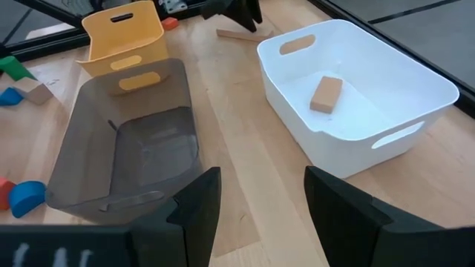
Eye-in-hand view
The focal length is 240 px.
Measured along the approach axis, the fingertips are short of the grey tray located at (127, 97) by 24.1 centimeters.
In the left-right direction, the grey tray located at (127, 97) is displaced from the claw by 16.8 centimeters to the left.
